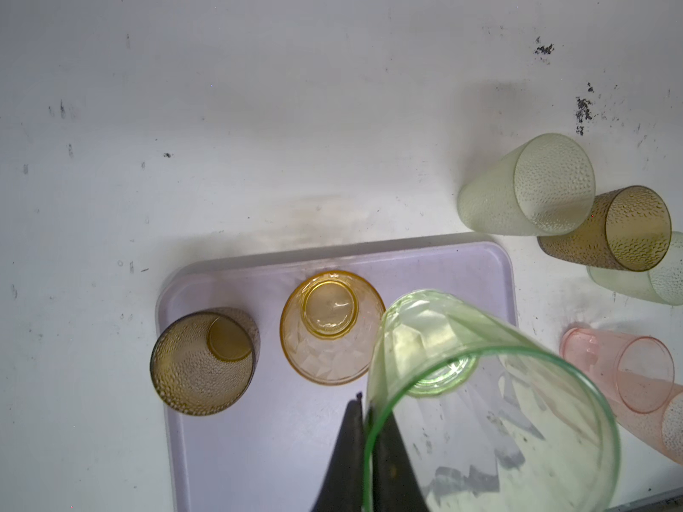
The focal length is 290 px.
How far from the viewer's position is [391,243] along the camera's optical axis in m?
0.324

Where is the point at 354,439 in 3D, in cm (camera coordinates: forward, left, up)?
(7.6, -0.4, -4.5)

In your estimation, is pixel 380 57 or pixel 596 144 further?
pixel 596 144

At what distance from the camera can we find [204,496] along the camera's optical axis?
30.5cm

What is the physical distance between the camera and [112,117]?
0.985 ft

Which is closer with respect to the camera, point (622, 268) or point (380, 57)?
point (622, 268)

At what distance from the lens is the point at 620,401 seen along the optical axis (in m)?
0.268

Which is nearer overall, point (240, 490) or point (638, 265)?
point (638, 265)

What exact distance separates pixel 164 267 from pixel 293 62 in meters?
0.241

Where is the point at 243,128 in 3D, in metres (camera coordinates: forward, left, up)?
(0.310, 0.102, 0.126)

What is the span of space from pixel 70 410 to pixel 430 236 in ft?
1.287

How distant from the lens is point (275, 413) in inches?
12.26

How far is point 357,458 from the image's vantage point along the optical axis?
0.070 m

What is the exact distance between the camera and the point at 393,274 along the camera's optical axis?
321mm

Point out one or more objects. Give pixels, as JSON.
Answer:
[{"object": "faceted green glass", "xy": [468, 389]}]

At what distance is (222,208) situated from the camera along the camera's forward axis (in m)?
0.308

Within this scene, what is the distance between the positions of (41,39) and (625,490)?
81.6cm

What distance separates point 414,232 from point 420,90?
157 mm
